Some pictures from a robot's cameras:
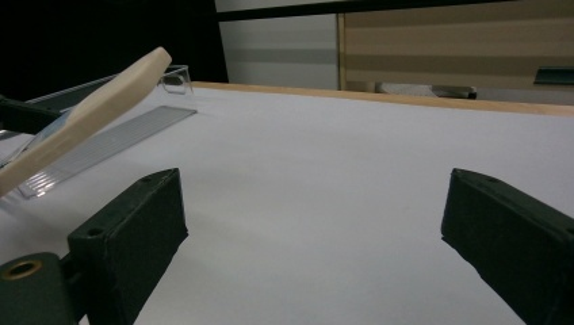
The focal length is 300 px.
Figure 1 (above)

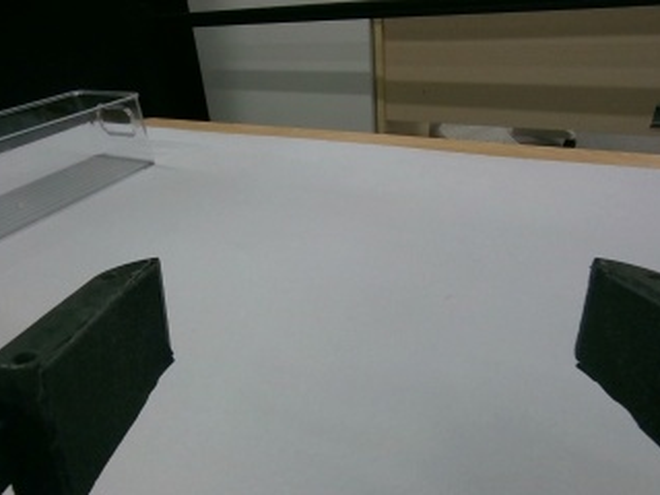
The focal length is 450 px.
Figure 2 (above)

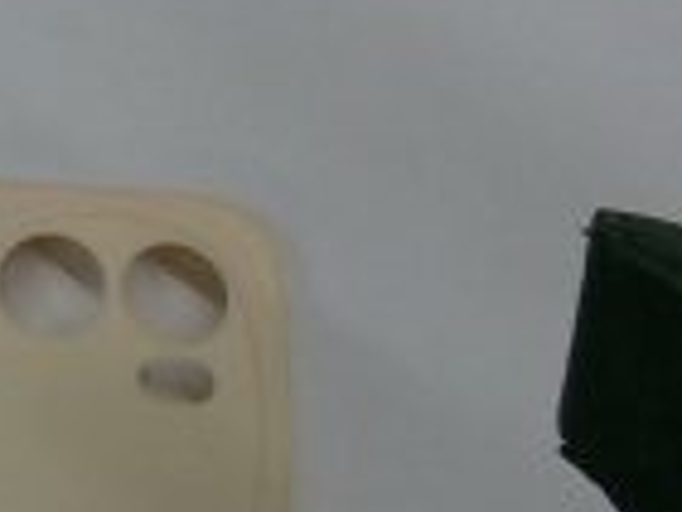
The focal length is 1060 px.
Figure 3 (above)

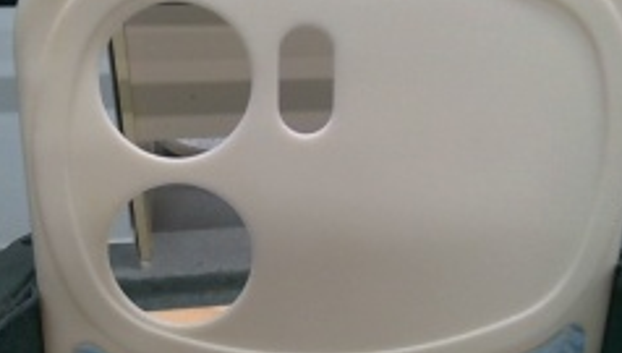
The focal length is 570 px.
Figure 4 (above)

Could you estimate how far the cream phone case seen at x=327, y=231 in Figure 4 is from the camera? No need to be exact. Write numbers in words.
Three inches.
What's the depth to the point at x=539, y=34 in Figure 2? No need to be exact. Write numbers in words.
Forty-nine inches.
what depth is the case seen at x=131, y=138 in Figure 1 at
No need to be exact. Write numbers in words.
Sixteen inches.
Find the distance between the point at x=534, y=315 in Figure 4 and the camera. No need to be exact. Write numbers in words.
Three inches.
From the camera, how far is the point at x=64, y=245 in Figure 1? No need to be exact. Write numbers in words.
Nine inches.
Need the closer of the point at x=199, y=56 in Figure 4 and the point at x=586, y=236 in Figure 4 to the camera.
The point at x=586, y=236 in Figure 4.
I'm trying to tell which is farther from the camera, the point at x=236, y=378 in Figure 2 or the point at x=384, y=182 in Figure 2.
The point at x=384, y=182 in Figure 2.
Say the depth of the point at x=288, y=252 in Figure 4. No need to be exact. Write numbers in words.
Three inches.
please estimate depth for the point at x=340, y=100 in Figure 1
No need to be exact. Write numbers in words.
Eighteen inches.
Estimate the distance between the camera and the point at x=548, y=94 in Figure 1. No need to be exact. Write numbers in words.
Forty-seven inches.
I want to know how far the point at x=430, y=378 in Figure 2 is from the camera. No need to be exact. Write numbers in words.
Eight inches.
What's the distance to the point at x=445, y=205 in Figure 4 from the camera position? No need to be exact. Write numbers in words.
Three inches.
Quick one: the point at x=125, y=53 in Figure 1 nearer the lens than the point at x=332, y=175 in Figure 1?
No.
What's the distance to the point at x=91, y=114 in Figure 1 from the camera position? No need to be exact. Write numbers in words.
Six inches.
